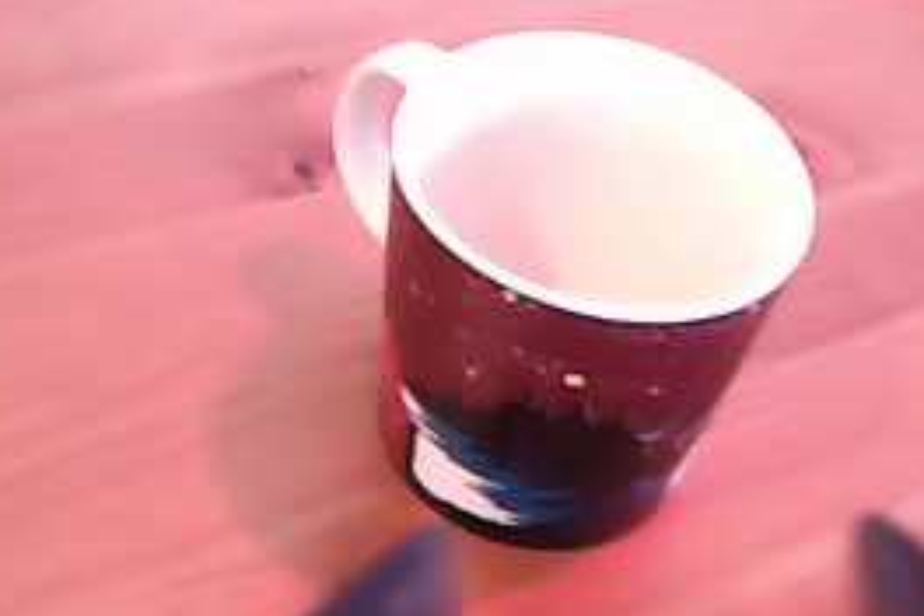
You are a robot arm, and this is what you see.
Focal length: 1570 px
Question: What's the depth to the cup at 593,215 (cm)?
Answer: 34.4 cm

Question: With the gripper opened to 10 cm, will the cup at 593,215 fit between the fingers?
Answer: yes

